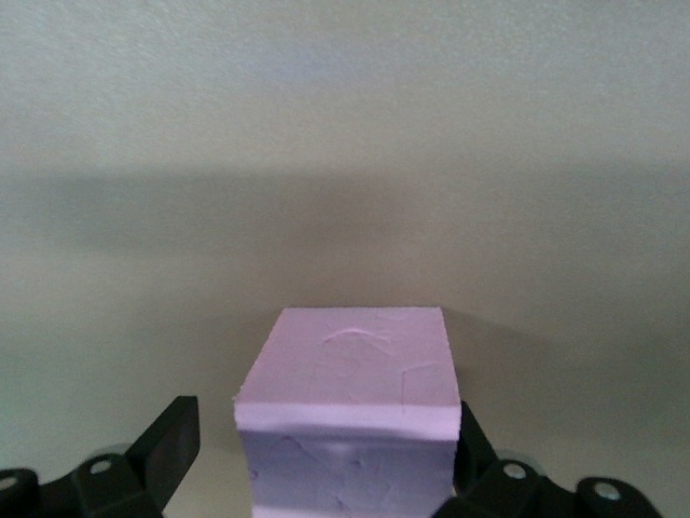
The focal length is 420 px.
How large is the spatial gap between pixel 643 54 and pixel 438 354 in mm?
111

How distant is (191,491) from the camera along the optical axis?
8.24 inches

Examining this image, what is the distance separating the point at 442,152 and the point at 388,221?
0.030 meters

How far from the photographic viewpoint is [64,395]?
195 millimetres

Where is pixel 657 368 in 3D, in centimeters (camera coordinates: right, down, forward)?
(12.1, 4.1, 16.3)

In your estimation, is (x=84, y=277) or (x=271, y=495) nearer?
(x=271, y=495)

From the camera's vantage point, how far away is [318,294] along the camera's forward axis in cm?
16.5

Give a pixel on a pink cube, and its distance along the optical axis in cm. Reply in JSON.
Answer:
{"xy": [345, 389], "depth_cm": 11.6}

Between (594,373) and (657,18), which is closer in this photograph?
(657,18)

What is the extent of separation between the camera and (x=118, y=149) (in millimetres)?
151

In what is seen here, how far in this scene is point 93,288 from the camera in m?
0.173

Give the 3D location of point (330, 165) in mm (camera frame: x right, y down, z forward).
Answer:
(-6, -34, 147)

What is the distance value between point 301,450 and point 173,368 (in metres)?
0.093

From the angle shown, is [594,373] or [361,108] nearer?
[361,108]

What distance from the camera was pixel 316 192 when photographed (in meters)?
0.151

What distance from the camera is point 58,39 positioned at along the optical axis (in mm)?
140

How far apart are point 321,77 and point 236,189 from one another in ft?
0.162

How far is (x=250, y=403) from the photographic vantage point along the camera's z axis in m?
0.112
